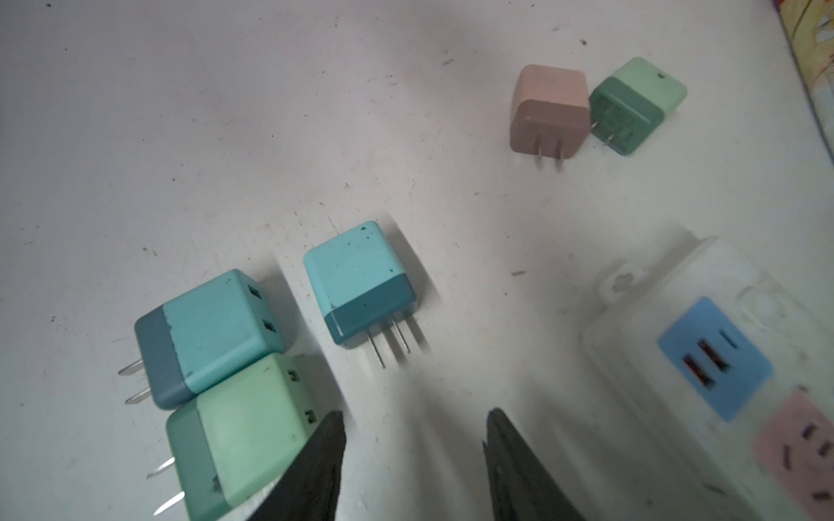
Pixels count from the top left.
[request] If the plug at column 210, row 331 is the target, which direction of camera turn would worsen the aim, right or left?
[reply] Right.
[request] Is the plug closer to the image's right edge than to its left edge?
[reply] No.
